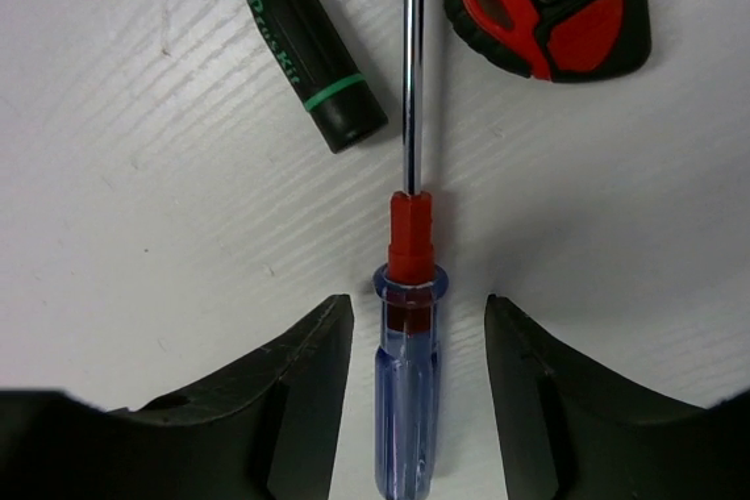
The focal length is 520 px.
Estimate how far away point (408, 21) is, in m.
0.120
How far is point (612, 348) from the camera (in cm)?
14.5
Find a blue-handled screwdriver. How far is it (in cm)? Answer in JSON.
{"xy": [411, 283], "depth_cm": 13.4}
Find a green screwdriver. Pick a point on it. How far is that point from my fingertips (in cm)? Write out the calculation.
Where the fingertips would meet: pixel (416, 308), depth ≈ 14.9 cm
Green screwdriver: pixel (296, 28), depth ≈ 11.9 cm
Ahead = object depth - fingertip depth = 11.9 - 14.9 = -3.0 cm
Right of the fingertips ≈ -2.8 cm
Down from the fingertips ≈ -6.9 cm
Distance = √(ahead² + right² + down²) = √((-3.0)² + (-2.8)² + (-6.9)²) = 8.0 cm
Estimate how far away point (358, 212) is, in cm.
14.5
